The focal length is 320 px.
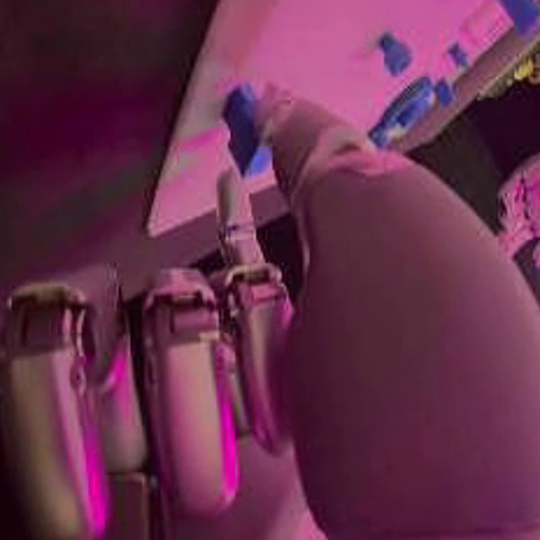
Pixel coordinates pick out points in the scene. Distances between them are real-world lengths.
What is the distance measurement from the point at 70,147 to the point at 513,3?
0.199 metres

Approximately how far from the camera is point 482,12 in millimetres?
172

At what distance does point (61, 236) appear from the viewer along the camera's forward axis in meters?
0.131

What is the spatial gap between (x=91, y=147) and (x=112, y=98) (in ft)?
0.064

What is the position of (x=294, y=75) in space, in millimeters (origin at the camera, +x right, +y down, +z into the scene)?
(9, -63, 117)

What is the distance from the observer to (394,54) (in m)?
0.116

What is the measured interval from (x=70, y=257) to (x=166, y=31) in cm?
11.3

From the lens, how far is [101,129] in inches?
3.86

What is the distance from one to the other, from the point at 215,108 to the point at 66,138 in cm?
5.8

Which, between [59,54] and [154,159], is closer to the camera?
[59,54]

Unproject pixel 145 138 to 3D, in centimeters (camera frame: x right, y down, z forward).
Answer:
(-5.1, -4.1, 11.8)

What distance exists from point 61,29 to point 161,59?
35 mm

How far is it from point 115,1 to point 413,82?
258 millimetres

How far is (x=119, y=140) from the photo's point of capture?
0.109m

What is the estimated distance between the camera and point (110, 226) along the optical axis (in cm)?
15.5

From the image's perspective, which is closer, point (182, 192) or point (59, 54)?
point (59, 54)

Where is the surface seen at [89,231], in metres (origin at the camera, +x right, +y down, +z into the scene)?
(-0.091, -0.014, 0.145)

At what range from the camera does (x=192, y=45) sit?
0.302 feet

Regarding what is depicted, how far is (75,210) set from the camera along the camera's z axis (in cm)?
12.4

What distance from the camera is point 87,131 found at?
0.094 metres
